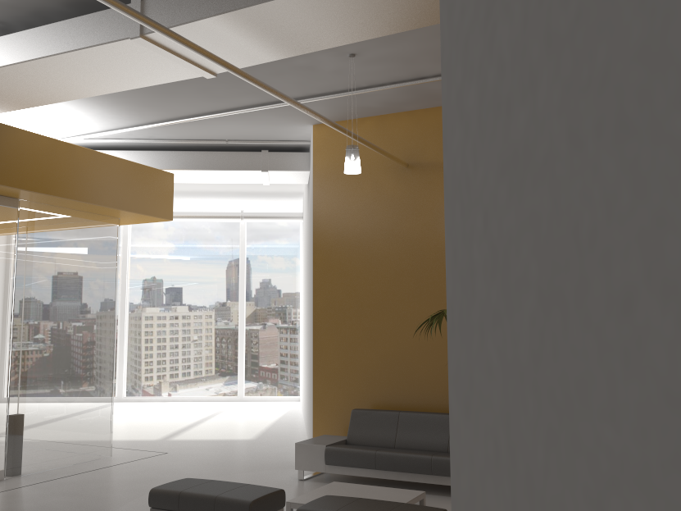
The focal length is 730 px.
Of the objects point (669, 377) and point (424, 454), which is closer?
point (669, 377)

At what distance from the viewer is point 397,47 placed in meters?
7.21

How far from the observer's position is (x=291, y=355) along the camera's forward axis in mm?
17577

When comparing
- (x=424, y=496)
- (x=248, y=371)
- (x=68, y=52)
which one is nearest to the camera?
(x=68, y=52)

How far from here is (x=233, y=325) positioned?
17544 mm

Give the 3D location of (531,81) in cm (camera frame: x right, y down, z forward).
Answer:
(28, -26, 108)

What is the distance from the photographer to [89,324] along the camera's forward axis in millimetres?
9612

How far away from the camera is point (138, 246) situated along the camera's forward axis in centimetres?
1756

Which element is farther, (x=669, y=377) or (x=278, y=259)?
(x=278, y=259)

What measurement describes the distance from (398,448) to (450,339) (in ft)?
23.4

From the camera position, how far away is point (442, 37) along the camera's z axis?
5.53 feet

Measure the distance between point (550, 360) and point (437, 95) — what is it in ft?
26.3

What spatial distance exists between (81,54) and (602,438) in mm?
6037

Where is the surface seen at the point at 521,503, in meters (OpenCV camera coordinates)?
(0.28, 0.38, 1.13)

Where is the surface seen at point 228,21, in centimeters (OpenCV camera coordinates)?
(-85, -177, 542)

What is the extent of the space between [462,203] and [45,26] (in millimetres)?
5695

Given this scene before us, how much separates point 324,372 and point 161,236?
9330 mm

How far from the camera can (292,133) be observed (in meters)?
10.3

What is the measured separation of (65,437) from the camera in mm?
9171

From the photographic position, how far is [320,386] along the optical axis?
953 centimetres

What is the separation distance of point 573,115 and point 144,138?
33.6 feet

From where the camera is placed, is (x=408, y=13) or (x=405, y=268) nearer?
(x=408, y=13)

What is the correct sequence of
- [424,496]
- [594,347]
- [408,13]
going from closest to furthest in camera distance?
[594,347]
[408,13]
[424,496]
